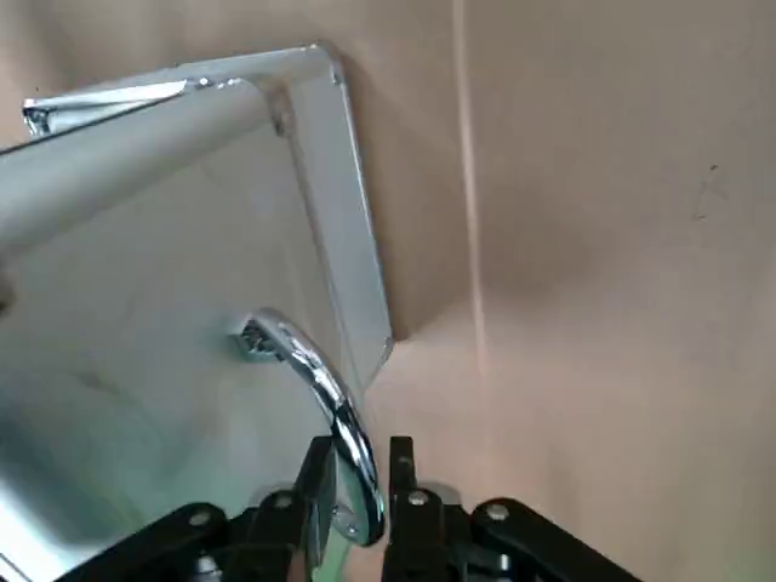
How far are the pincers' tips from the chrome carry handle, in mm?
about 51 millimeters
